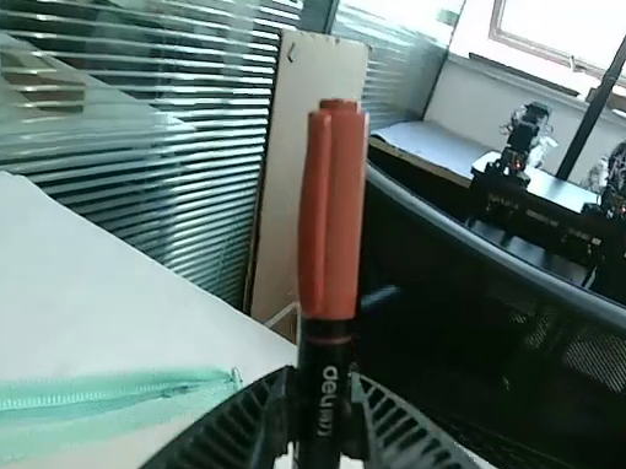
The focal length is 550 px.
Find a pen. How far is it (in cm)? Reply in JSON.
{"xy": [333, 189], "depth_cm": 11.8}
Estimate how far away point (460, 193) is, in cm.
155.3
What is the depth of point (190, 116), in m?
1.009
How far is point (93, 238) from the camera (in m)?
0.653
